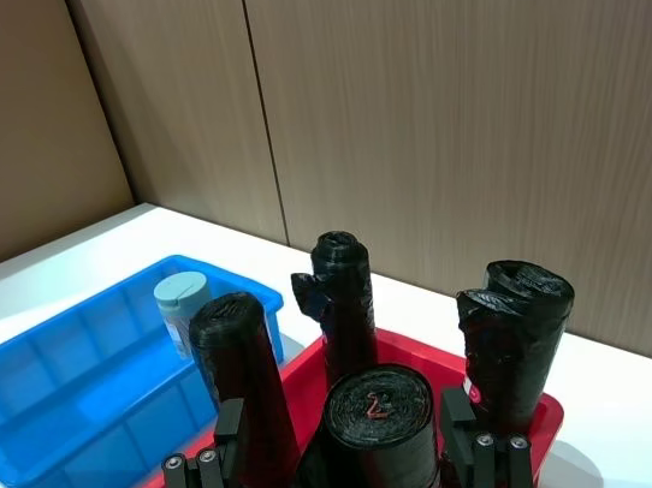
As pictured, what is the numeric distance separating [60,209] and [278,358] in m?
0.561

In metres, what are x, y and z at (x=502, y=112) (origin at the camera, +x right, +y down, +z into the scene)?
(0.149, -0.111, 0.400)

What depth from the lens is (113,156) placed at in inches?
33.73

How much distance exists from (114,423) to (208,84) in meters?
0.454

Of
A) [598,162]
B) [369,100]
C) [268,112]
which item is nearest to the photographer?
[598,162]

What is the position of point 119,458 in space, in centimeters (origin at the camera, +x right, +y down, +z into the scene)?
(-14.7, 15.4, 33.3)

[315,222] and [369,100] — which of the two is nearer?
[369,100]

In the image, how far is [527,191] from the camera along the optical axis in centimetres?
41.5

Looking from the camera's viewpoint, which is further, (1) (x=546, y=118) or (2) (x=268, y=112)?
(2) (x=268, y=112)

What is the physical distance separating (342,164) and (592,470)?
372mm

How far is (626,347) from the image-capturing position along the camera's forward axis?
0.415 meters

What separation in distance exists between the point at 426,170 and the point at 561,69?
15.1 cm

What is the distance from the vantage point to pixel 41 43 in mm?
736

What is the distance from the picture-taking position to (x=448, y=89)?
16.64 inches

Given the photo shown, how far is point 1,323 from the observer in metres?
0.583

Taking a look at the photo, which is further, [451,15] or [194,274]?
[194,274]

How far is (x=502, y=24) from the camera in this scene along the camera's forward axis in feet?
1.220

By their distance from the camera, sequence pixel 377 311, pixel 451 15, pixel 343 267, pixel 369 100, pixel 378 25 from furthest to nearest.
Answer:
pixel 377 311 > pixel 369 100 > pixel 378 25 > pixel 451 15 > pixel 343 267

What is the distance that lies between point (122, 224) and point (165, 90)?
253mm

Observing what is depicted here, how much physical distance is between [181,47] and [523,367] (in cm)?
58.7

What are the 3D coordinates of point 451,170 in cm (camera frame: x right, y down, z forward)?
(12.1, -7.1, 45.5)

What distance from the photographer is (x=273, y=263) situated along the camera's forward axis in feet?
2.087

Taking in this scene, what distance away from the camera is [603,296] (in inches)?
16.11
